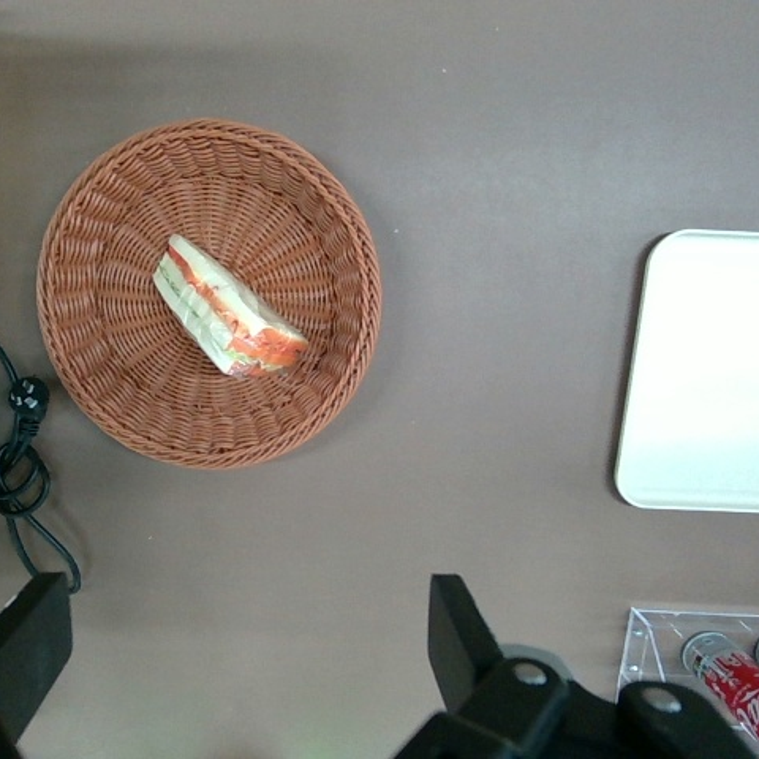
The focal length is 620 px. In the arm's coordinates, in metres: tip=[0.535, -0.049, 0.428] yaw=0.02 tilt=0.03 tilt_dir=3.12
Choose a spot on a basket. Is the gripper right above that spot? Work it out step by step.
Basket: at (230, 185)
Where the gripper would land: (296, 371)
Error right in the image ~ -0.056 m
Error up in the image ~ 0.165 m
Image right, in the arm's axes = (cos(yaw), sin(yaw)) = (cos(0.02), sin(0.02)) = (1.000, 0.020)
Image up, in the arm's axes = (-sin(yaw), cos(yaw)) = (-0.020, 1.000)
Move = error right * image right + error up * image up = -0.056 * (1.000, 0.020) + 0.165 * (-0.020, 1.000) = (-0.059, 0.164) m
Target = tip + move = (0.535, -0.049) + (-0.059, 0.164) = (0.476, 0.115) m
Distance to move = sqrt((-0.059)**2 + 0.164**2) = 0.174 m
Lined up (within 0.02 m)? 0.174 >= 0.02, so no
